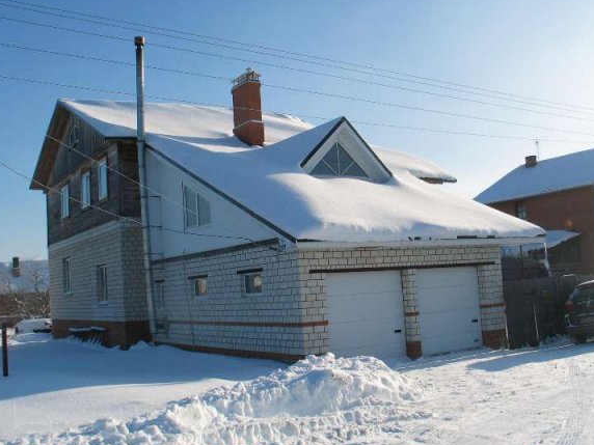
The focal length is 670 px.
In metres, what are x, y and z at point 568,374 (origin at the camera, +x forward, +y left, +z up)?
(11.09, -4.47, -2.51)

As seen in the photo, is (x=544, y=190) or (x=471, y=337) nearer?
(x=471, y=337)

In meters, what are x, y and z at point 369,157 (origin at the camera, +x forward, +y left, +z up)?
(16.80, -1.81, 1.64)

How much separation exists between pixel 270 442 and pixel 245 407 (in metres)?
1.09

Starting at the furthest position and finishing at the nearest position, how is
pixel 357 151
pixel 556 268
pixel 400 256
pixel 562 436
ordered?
pixel 556 268 → pixel 357 151 → pixel 400 256 → pixel 562 436

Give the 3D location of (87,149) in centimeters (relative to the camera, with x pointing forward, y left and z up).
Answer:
(2078, 651, 226)

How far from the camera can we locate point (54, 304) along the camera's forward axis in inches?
996

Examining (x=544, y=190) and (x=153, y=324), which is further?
(x=544, y=190)

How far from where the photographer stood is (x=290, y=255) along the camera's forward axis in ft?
41.4

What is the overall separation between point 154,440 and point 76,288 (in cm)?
1685

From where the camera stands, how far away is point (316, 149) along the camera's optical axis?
15782 millimetres

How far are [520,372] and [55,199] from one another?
62.8 feet

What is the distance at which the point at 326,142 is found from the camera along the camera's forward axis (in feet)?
52.5

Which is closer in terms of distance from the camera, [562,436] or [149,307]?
[562,436]

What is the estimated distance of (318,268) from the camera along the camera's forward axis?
1271 cm

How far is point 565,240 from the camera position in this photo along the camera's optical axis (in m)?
33.6

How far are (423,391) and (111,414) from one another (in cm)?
457

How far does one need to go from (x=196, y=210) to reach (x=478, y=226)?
6.55 meters

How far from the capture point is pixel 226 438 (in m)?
7.41

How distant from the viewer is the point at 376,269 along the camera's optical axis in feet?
44.6

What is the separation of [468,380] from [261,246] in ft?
15.4

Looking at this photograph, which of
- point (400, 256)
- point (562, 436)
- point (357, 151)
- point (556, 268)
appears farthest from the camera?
point (556, 268)

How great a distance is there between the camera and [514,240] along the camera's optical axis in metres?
15.4
